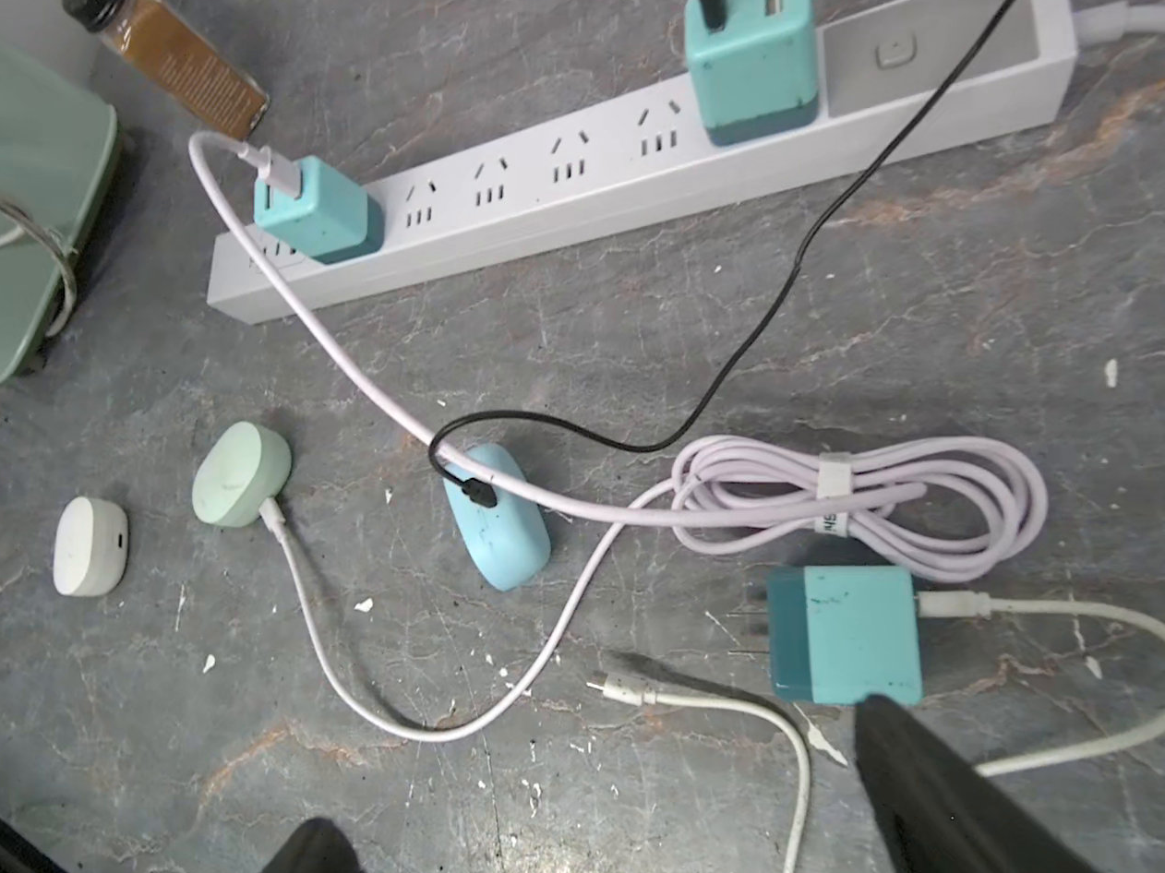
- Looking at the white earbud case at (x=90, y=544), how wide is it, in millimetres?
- About 49 millimetres.
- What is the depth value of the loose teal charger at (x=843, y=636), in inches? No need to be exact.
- About 8 inches.
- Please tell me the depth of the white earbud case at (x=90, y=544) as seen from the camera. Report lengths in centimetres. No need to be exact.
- About 39 centimetres.
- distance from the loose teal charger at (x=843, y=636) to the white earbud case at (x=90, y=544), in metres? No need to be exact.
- About 0.44 metres.
